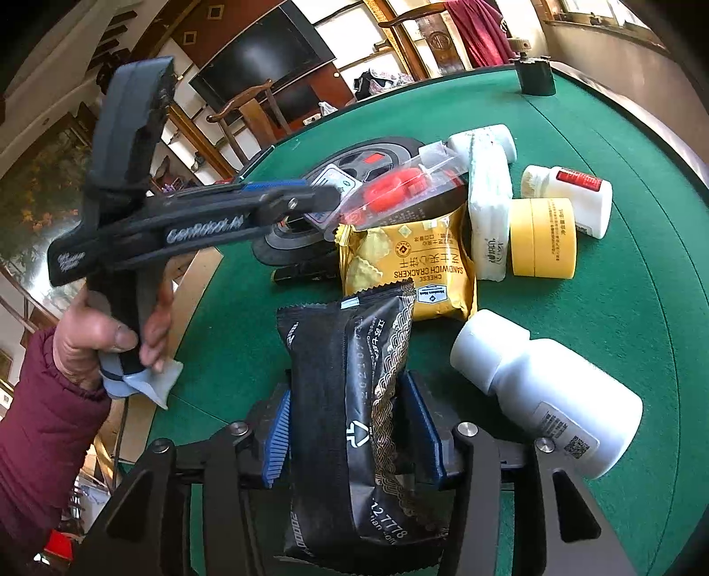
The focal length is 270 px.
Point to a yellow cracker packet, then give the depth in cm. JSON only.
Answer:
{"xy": [408, 262], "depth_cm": 12.9}

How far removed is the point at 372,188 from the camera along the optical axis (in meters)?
0.18

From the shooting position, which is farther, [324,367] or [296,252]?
[296,252]

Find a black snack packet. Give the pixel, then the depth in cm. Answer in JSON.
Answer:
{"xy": [355, 390], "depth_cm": 8.8}

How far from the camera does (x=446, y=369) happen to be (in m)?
0.12

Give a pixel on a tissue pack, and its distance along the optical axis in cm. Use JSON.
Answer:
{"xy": [488, 213], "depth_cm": 9.9}

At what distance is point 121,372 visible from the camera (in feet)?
0.44

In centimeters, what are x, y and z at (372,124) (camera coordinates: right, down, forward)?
(3.6, -30.3, 38.1)

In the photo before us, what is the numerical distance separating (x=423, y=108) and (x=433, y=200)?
312 millimetres

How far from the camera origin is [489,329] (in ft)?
0.31

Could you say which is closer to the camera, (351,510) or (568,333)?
(351,510)

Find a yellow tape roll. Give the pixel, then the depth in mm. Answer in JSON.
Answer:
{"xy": [543, 237], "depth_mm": 94}

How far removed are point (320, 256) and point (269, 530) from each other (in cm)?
20.4

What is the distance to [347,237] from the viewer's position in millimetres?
158

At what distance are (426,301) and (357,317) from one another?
38 mm

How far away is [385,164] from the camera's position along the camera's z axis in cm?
26.6

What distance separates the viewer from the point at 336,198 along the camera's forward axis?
165 mm

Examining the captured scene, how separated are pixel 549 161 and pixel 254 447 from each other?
0.888 feet

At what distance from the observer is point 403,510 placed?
0.08 meters

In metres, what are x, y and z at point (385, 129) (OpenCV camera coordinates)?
(0.051, -0.260, 0.338)

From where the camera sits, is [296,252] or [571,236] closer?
[571,236]
